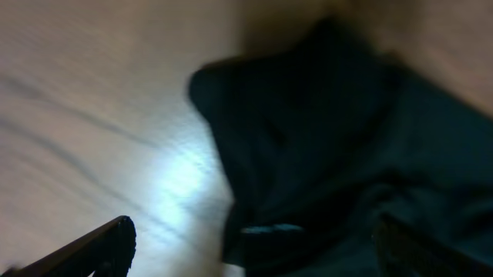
Left of the end effector or right of it, where's the garment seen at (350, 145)? right
How far from the camera would you say the garment is? Give it in inches. Round it. Write numbers in words. nine inches
